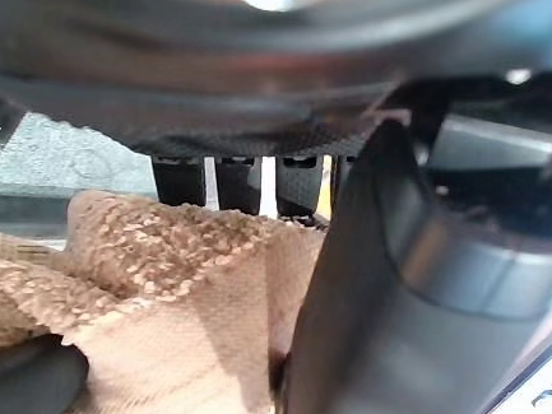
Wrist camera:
camera-to-surface at (231, 377) distance: 9 cm.
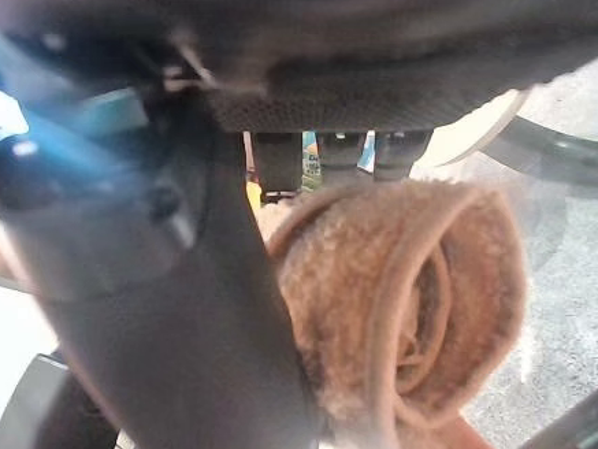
camera-to-surface at (143, 342) distance: 6 cm.
